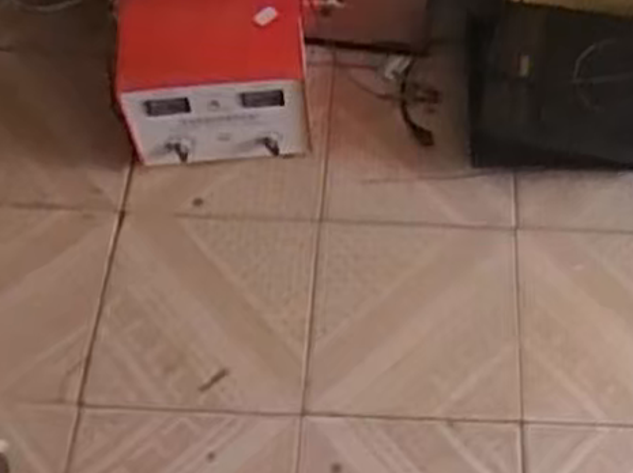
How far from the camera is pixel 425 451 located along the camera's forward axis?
127.3 centimetres

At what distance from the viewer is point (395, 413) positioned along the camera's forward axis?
1288 mm

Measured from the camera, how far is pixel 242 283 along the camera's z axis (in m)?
1.372

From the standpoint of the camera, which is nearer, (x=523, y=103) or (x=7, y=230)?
(x=523, y=103)

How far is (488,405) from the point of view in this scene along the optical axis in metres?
1.284

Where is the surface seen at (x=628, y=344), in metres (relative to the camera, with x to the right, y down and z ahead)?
(0.417, 0.146, 1.302)

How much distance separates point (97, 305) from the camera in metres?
1.372

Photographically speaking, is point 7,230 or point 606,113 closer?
point 606,113

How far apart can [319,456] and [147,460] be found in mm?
212

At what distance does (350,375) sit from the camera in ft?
4.296

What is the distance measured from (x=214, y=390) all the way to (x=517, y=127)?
528mm

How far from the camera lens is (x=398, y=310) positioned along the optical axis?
1.333 meters

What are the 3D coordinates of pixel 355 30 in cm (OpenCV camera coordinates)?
(5.7, -30.0, 142.0)

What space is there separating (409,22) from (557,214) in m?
0.348

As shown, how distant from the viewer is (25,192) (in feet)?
4.710

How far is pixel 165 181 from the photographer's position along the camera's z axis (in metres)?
1.401

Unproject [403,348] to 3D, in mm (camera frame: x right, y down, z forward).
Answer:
(116, 147, 1311)

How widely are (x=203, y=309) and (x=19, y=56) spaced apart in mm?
485

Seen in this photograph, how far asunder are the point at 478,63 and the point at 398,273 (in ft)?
1.019

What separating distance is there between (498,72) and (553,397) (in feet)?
1.441
